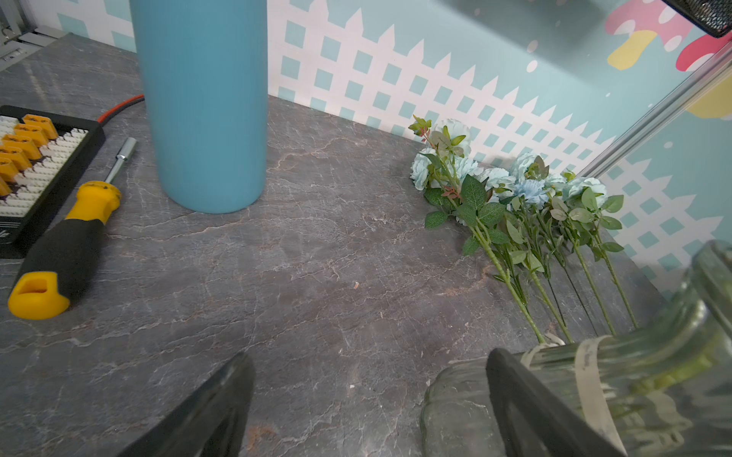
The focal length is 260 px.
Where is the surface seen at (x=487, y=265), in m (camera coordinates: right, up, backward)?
(0.180, -0.063, -0.390)

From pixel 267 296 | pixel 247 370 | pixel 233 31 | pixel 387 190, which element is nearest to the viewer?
pixel 247 370

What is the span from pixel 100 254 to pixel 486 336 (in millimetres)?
385

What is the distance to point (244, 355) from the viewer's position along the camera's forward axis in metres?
0.09

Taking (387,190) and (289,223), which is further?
(387,190)

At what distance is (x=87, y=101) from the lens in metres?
0.29

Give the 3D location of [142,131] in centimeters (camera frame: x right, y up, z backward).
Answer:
(-26.2, 9.7, -29.5)

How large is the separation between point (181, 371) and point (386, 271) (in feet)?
0.67

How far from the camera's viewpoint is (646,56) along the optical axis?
545mm

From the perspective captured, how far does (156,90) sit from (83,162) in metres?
0.13

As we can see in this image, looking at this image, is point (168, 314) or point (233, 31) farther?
point (168, 314)

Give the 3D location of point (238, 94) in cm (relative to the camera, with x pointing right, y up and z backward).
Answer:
(-10.0, 9.1, -19.4)

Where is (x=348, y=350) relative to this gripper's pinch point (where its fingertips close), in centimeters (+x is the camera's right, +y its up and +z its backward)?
(-2.0, -6.0, -14.0)

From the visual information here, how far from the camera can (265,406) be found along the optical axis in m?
0.19

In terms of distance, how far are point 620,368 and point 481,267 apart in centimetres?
27.1

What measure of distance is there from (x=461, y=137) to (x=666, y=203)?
0.58 meters

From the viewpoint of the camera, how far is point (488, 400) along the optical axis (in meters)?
0.17

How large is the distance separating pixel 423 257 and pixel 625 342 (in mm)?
233

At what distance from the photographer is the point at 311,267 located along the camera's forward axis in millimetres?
272

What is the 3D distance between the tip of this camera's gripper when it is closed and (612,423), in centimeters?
11.2

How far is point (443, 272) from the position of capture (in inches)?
13.54

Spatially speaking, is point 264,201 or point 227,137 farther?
point 264,201

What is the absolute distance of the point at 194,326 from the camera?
201mm

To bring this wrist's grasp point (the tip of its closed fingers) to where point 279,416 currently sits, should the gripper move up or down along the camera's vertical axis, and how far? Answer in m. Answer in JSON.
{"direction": "down", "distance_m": 0.084}

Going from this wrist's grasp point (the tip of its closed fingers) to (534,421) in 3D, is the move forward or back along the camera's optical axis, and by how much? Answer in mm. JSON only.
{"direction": "back", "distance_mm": 26}

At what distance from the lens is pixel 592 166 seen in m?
0.74

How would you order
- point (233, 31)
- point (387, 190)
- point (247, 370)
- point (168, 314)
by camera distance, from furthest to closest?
point (387, 190), point (168, 314), point (233, 31), point (247, 370)
